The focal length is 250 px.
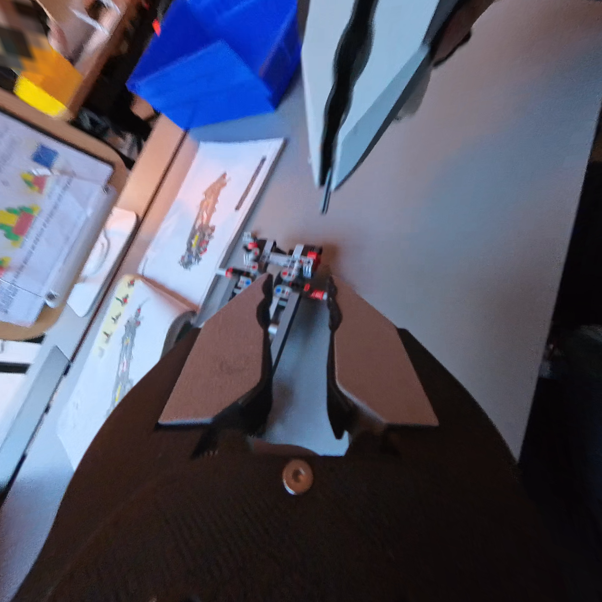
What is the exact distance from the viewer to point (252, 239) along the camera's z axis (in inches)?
10.97

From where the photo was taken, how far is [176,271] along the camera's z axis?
36.3 centimetres

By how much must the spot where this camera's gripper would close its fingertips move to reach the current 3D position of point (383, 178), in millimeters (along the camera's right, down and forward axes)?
(81, -105, 95)

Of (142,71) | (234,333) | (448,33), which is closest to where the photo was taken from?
(234,333)

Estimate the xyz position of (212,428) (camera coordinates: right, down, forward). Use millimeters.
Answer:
(-22, 32, 63)

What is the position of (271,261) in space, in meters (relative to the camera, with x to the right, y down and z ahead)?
(-0.028, -0.038, 0.239)

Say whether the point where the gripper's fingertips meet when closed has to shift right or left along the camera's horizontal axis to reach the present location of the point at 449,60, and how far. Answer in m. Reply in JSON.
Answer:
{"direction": "right", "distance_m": 0.148}

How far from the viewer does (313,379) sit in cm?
21.9

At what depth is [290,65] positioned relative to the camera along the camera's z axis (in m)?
0.361

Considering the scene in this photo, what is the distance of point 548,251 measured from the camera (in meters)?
0.167

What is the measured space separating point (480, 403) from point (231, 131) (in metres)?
0.492

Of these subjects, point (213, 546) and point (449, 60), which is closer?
point (213, 546)

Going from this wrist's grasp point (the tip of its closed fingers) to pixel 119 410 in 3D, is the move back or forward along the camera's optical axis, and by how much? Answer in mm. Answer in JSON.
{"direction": "back", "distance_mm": 86}

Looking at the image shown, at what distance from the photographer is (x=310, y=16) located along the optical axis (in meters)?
0.117

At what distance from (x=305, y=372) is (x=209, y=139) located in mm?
453

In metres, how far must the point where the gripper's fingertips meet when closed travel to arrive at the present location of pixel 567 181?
0.196

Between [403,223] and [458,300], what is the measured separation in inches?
3.23

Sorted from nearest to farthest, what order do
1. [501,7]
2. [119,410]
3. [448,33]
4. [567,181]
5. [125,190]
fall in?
[119,410], [448,33], [567,181], [501,7], [125,190]

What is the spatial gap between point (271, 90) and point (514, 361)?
410 mm

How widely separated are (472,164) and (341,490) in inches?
10.13

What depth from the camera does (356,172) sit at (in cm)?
26.6

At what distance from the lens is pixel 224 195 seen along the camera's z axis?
363mm

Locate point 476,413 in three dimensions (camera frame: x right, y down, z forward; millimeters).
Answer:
(45, 29, 65)

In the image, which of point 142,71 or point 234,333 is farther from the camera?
point 142,71

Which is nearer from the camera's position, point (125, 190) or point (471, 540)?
point (471, 540)

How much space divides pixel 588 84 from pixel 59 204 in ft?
2.043

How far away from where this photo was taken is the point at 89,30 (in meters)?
1.367
